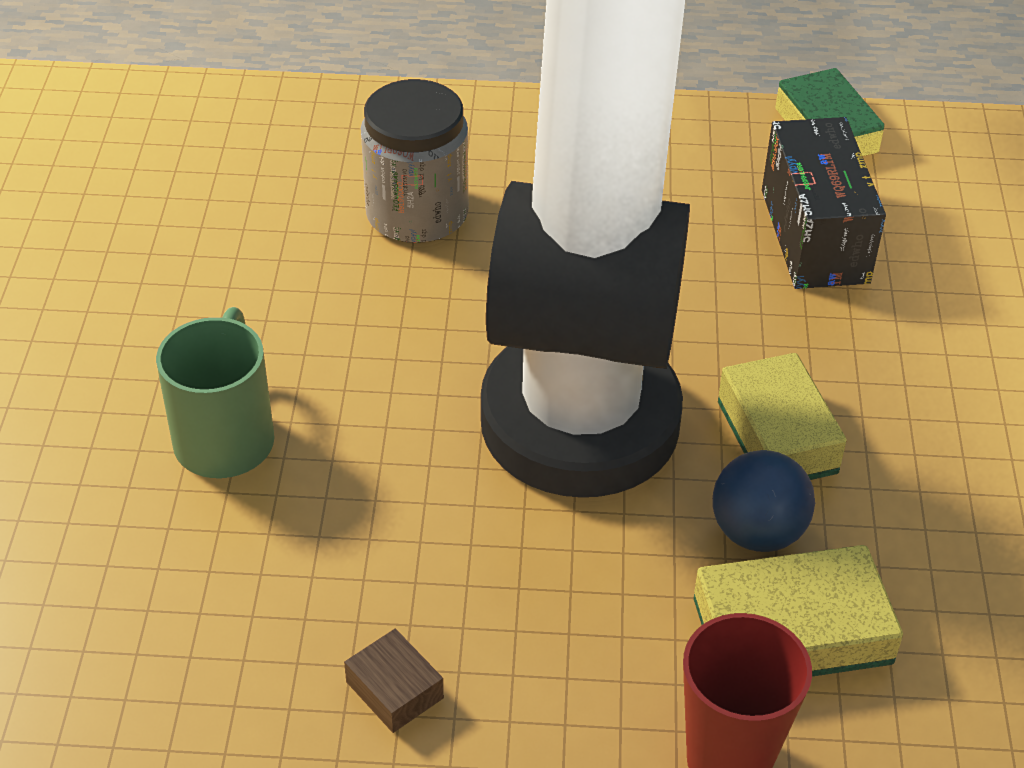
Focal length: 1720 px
Give me the depth of the mug at (218, 416). Measure in mm. Leave out the unit. 1133
Give me the depth of pixel (698, 753). Measure in mm. Leave out the unit. 989
Give me the depth of the box at (822, 203). Measure in mm. Leave out the unit. 1277
Give me the depth of the sponge at (830, 103). Measure in mm. Leave out the unit. 1431
